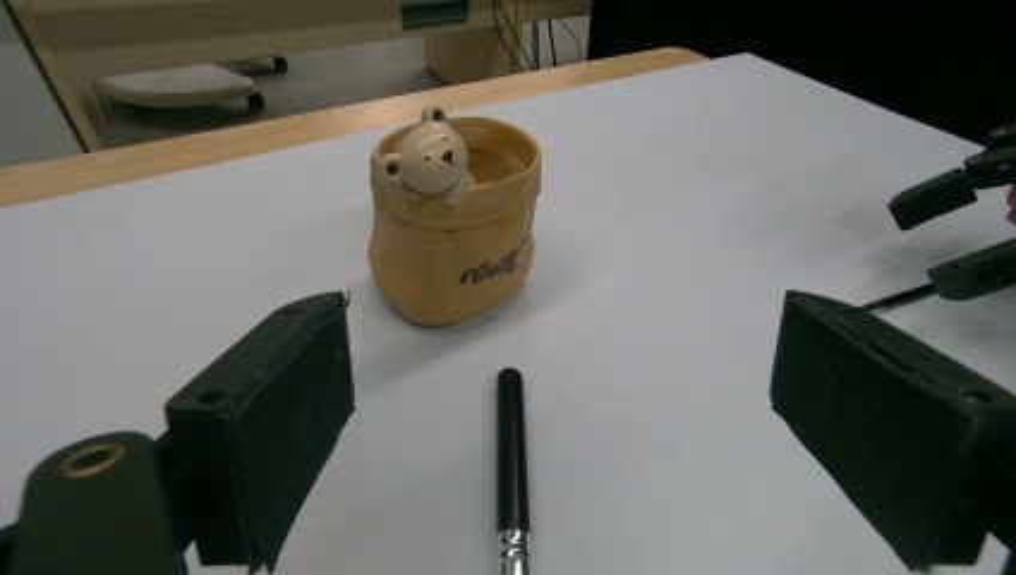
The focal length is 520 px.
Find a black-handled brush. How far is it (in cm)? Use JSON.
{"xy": [511, 463], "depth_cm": 19.9}
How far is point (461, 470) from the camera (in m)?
0.206
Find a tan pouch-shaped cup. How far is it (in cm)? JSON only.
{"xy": [451, 221], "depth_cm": 22.0}
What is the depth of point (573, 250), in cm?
31.6
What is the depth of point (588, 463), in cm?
21.2
